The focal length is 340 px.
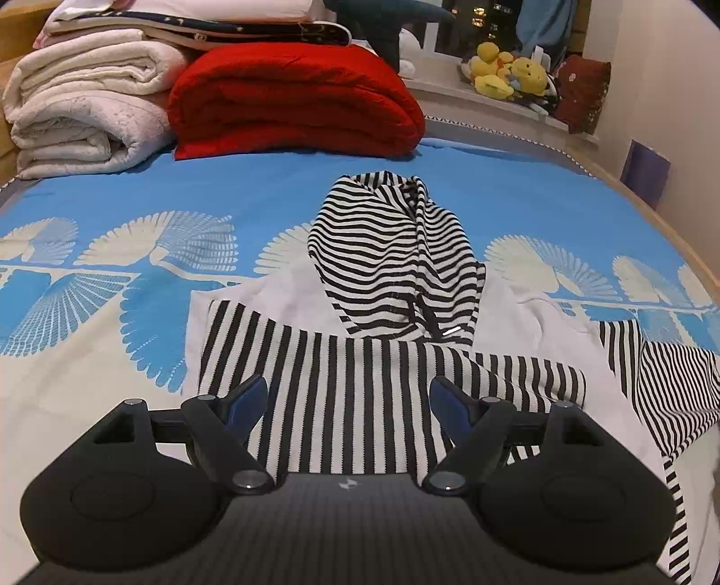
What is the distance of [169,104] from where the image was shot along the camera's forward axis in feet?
1.786

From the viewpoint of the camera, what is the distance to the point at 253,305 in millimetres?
331

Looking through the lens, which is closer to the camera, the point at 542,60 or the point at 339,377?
the point at 339,377

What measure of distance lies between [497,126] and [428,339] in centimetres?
116.7

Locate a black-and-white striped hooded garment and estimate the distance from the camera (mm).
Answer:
(360, 405), 268 mm

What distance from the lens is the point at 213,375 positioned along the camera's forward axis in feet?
0.866

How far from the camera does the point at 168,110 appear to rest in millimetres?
556

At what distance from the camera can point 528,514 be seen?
0.045 metres

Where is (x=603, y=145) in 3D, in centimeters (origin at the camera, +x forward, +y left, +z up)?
(105.9, -113.8, 70.1)

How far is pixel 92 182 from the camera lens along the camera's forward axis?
0.554 metres

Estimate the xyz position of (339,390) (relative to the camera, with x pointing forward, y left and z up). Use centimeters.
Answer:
(27.8, 0.9, -7.7)

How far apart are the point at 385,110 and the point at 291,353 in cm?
56.0

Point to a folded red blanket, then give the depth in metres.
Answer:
(293, 99), 0.582 metres

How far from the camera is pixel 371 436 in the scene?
9.75 inches

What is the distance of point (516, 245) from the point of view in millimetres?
491

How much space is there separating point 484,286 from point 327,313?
0.192 m

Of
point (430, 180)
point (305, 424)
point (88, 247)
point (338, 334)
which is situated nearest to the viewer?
point (305, 424)

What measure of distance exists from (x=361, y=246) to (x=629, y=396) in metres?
0.385

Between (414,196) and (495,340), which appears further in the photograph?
(414,196)
